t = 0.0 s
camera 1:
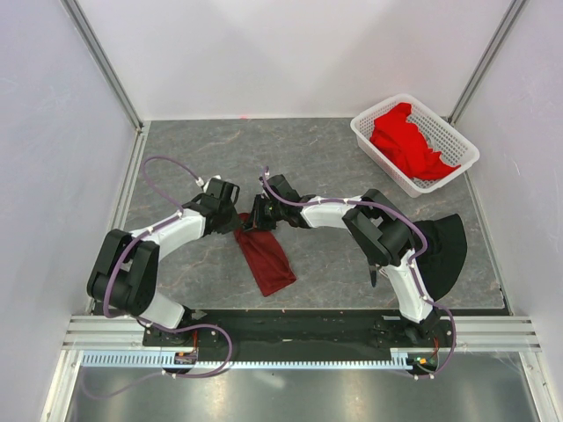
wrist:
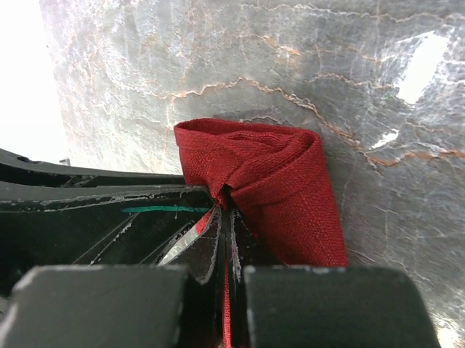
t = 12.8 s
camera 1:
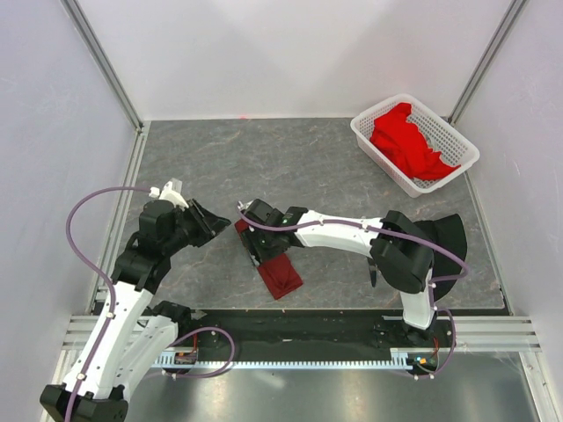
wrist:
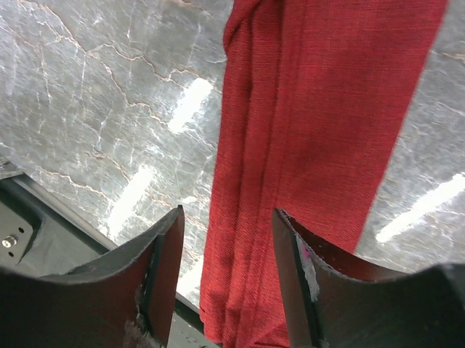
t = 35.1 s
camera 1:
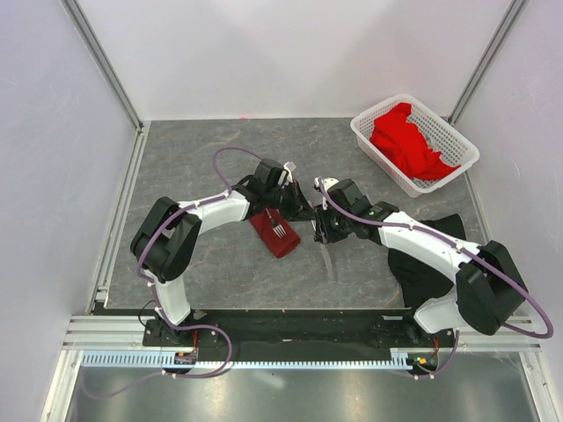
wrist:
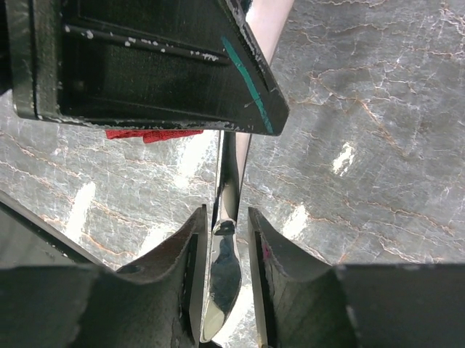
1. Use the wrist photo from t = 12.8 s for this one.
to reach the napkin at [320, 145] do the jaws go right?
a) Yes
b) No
a) Yes
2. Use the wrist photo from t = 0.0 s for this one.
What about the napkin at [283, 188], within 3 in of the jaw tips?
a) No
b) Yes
b) Yes
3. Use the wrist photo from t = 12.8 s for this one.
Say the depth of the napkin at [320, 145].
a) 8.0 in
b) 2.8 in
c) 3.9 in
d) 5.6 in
d) 5.6 in
